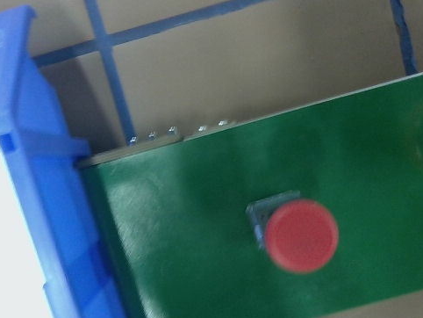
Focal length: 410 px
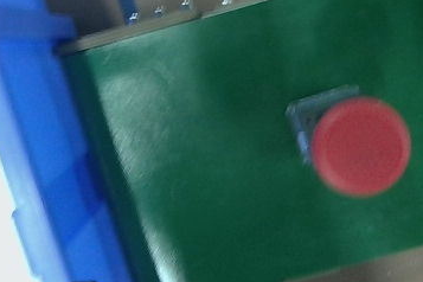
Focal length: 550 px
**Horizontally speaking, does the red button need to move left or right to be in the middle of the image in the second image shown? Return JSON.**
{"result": "left"}

